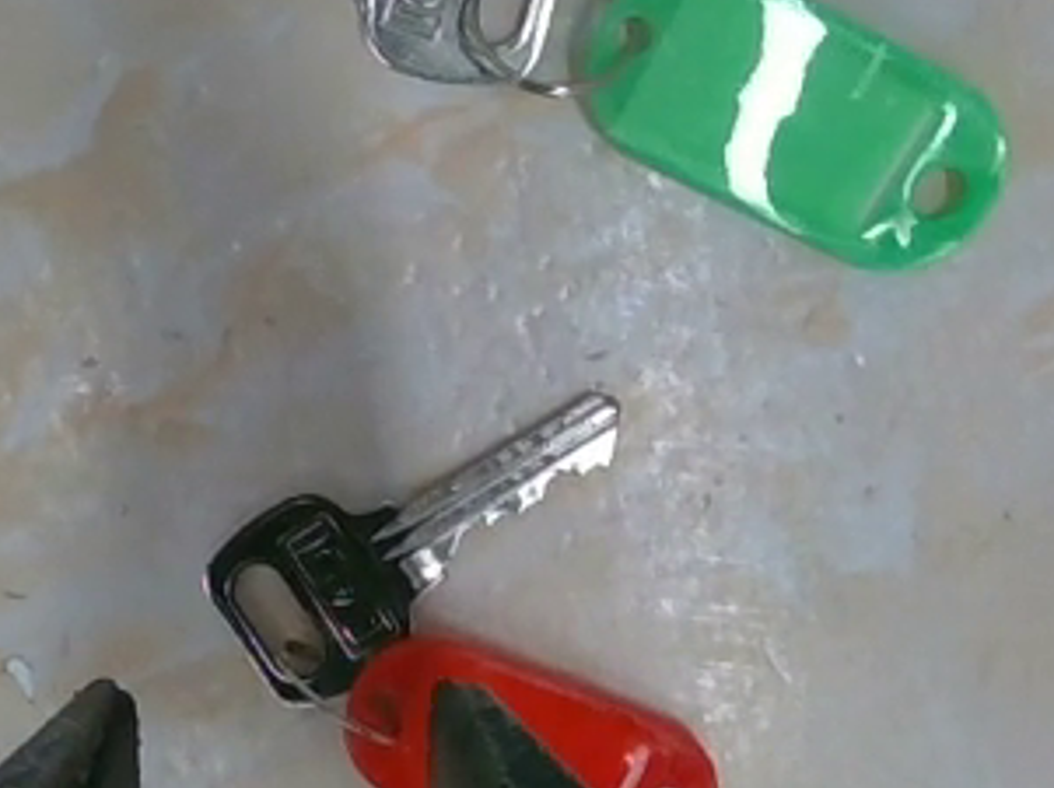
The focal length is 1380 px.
If a printer prints this photo starting from its top edge, which of the red key at pixel (632, 754) or the green key at pixel (758, 96) gets printed first? Return JSON. Answer: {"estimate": "the green key"}
If each object's y is its pixel distance from the top edge of the image, which is farther from zero, the green key at pixel (758, 96) or the red key at pixel (632, 754)? Return JSON. Answer: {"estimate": "the red key"}
